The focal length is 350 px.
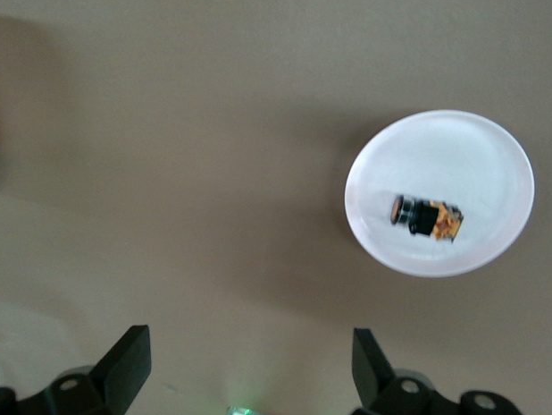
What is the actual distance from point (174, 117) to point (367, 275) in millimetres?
310

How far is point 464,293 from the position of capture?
0.41 meters

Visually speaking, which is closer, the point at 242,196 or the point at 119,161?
the point at 242,196

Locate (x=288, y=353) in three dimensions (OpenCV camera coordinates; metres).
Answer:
(0.019, 0.218, 0.513)

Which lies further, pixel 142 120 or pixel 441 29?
pixel 142 120

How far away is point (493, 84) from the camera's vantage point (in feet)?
1.07

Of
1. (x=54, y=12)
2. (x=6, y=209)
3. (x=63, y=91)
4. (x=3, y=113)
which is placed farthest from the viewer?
(x=6, y=209)

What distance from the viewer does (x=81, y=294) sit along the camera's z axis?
0.59m

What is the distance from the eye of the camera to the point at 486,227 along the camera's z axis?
1.214ft

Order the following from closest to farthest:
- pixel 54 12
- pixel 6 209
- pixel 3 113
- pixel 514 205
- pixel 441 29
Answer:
pixel 441 29 → pixel 514 205 → pixel 54 12 → pixel 3 113 → pixel 6 209

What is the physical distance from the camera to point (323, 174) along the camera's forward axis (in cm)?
40.3

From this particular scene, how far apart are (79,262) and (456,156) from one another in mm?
565

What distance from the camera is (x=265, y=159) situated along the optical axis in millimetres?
414

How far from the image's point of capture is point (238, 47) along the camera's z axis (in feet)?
1.24

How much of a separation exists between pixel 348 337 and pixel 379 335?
0.04m

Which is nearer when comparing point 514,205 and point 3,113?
point 514,205

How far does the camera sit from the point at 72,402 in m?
0.10

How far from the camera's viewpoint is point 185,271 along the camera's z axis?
0.51 metres

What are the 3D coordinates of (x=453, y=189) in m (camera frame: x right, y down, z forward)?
(0.189, -0.020, 0.366)

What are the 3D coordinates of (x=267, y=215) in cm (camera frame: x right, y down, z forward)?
(-1.1, 1.0, 44.0)

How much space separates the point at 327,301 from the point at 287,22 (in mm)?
339

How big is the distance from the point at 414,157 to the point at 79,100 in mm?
424

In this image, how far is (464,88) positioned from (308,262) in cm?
26.1
